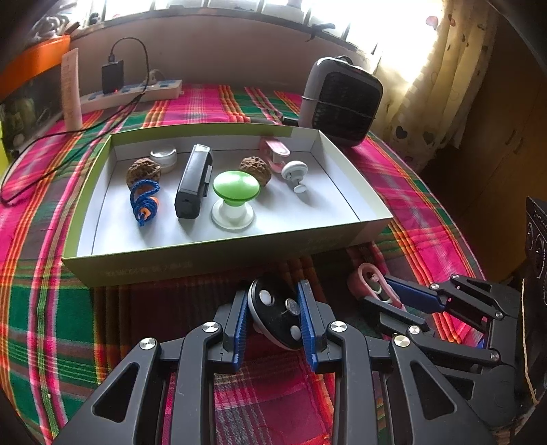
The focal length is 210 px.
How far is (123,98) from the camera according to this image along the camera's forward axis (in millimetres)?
263

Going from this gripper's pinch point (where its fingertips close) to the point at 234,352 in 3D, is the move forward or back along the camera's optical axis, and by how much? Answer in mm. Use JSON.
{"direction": "back", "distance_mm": 61}

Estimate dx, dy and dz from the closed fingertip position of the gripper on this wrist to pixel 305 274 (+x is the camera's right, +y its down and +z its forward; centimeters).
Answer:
(2.4, -0.5, 2.0)

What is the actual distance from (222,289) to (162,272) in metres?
0.04

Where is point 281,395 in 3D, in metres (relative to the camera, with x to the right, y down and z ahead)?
(0.005, 0.093, 0.095)

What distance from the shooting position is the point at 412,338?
9.0 cm

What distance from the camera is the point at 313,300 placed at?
9.9 centimetres

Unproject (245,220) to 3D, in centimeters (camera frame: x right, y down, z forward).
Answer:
(-2.1, -0.9, 16.1)

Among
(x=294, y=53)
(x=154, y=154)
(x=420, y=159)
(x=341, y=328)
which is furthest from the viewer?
(x=420, y=159)

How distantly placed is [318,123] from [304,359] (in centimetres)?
29.1

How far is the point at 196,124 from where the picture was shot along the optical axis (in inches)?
7.16

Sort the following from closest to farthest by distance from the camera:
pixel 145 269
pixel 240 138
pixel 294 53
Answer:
pixel 145 269 → pixel 240 138 → pixel 294 53

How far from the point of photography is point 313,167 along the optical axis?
0.24 meters

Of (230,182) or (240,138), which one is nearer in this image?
(230,182)

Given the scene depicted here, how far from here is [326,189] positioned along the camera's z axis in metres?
0.22

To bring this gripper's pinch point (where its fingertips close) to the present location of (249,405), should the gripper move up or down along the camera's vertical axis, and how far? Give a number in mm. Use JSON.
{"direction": "down", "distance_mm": 61}

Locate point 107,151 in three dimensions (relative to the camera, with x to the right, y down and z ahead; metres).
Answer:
(-0.156, -0.077, 0.142)

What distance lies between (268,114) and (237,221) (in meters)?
0.26

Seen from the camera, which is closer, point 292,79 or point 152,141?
point 152,141

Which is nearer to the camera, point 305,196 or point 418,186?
point 305,196

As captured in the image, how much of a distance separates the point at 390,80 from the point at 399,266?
684 mm

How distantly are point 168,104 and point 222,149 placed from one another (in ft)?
0.65

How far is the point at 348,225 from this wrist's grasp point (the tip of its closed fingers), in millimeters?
67

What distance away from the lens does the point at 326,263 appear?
0.525 ft

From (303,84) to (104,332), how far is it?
0.68 m

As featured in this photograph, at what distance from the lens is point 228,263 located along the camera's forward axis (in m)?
0.13

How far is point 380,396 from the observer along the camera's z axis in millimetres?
99
